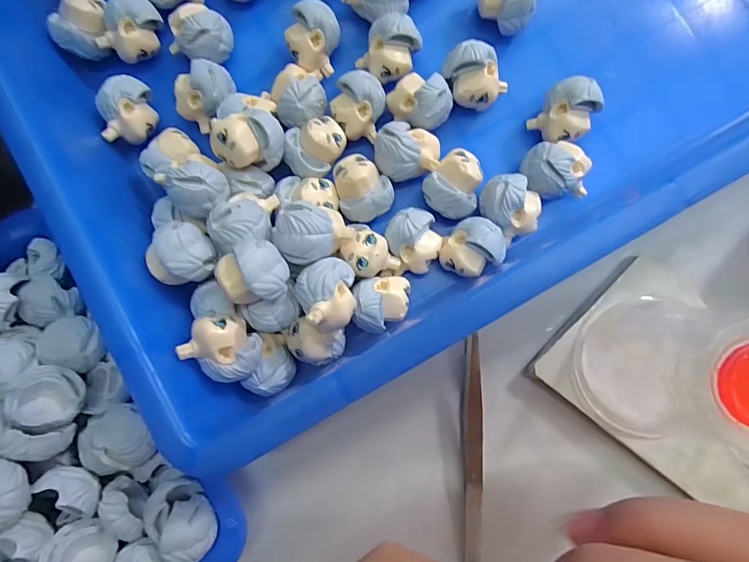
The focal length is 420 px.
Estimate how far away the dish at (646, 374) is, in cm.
18.1
